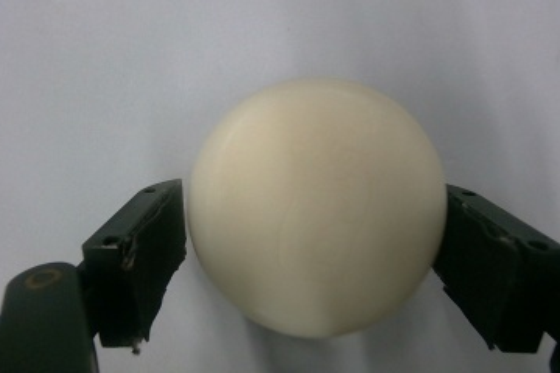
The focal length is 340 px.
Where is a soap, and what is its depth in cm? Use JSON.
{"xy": [316, 204], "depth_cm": 6.8}
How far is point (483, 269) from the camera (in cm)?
7.0
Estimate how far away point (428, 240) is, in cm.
7.5
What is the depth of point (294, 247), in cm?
6.8
